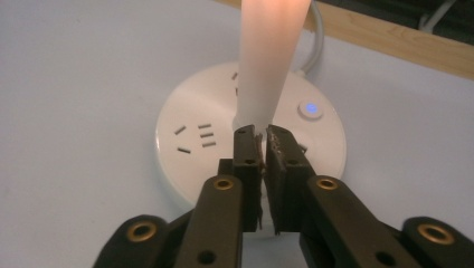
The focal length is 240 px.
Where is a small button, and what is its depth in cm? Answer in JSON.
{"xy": [310, 111], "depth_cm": 15.5}
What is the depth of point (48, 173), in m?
0.153
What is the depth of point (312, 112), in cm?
15.5
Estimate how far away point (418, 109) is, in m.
0.209
